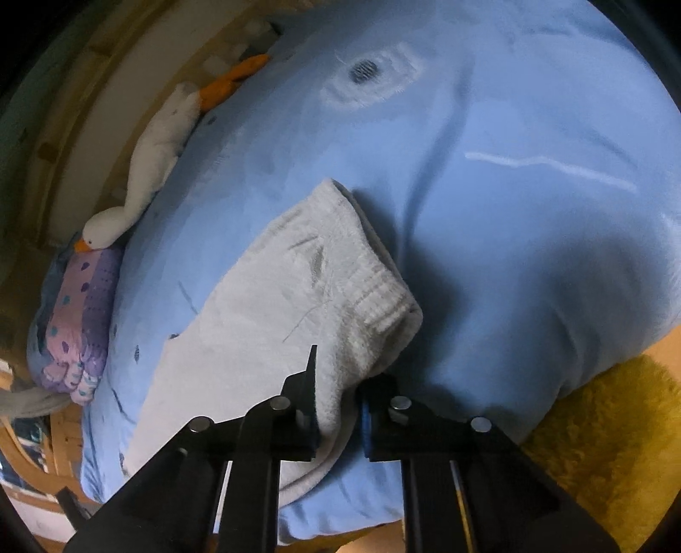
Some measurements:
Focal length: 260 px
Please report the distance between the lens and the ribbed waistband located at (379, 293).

Looks like 9.8 centimetres.

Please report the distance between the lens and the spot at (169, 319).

Looks like 31.5 centimetres.

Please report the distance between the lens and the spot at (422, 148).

Looks like 16.4 centimetres.

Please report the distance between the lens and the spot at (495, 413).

Looks like 9.0 centimetres.

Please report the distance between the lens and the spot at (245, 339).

Looks like 17.3 centimetres.

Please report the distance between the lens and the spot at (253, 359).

Looks like 16.6 centimetres.

